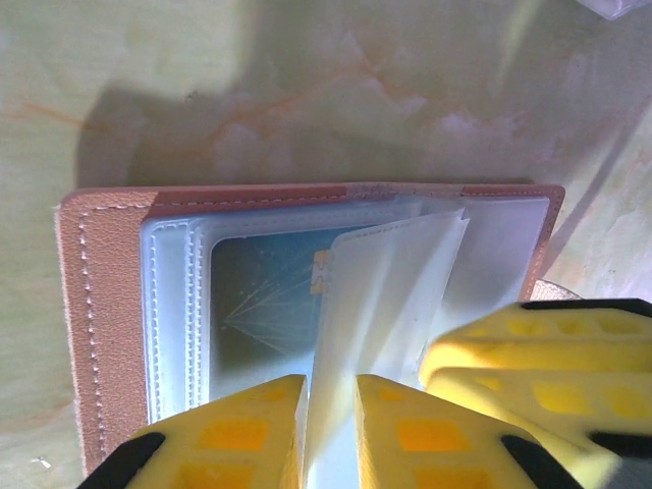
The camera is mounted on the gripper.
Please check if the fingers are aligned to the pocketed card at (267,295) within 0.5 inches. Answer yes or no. No.
